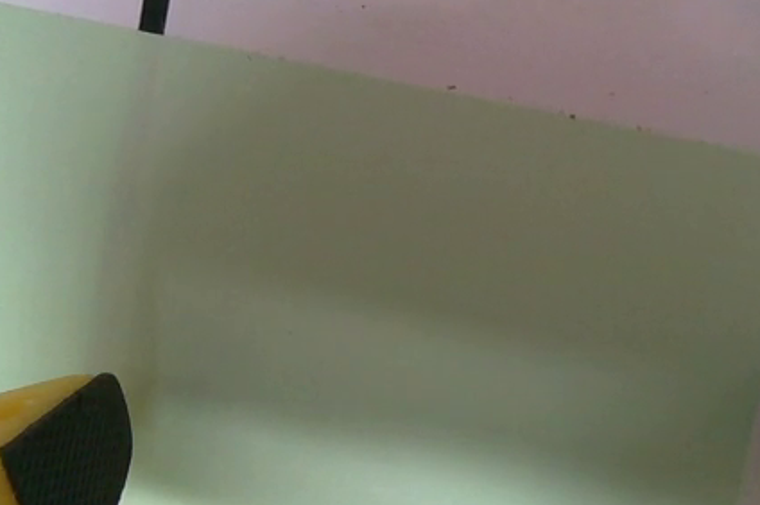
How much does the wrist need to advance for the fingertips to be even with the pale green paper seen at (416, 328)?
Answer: 0.3 in
